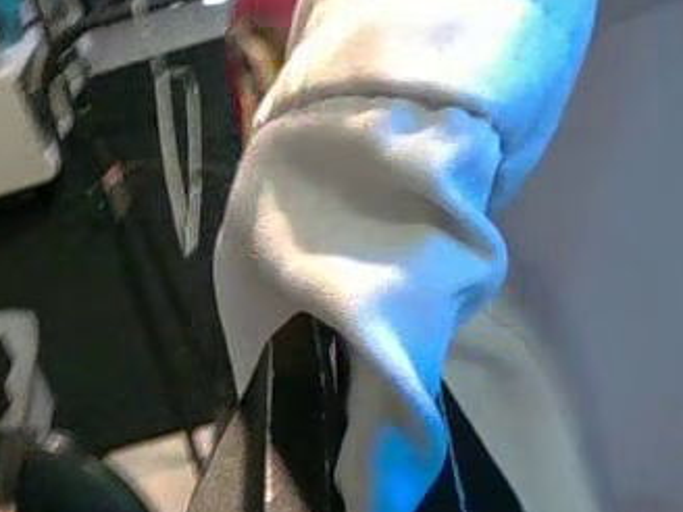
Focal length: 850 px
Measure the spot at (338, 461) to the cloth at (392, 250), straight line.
My estimate is 19 millimeters.

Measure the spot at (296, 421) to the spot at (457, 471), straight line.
My estimate is 14 millimeters.

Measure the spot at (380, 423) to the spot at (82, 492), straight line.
My estimate is 585 millimeters.

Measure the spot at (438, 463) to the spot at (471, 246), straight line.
My estimate is 21 millimeters.

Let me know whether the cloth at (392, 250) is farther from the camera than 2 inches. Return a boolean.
true

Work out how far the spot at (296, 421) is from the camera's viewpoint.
Looks like 74 millimeters.

